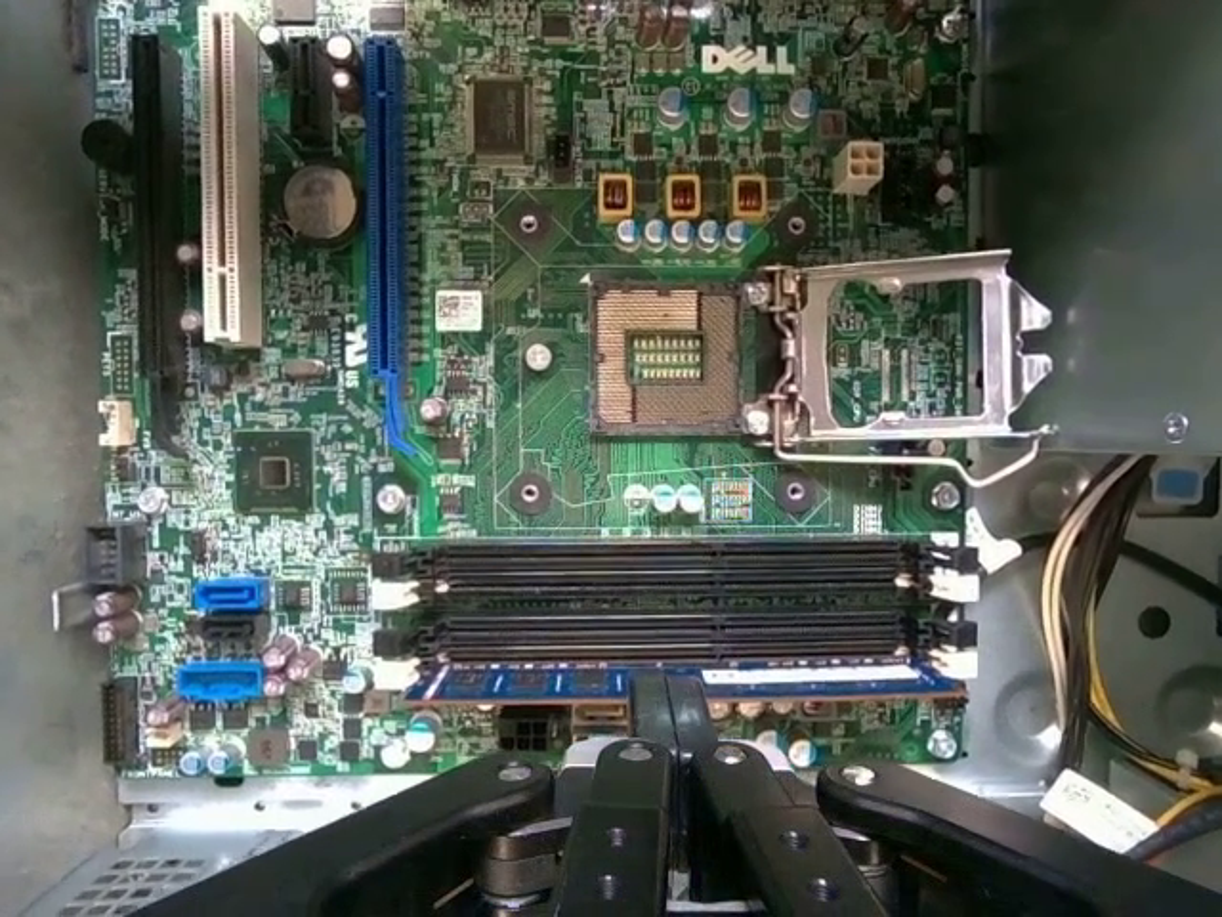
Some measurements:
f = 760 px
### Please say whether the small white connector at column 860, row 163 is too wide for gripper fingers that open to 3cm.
no

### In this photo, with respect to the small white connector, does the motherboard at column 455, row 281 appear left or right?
left

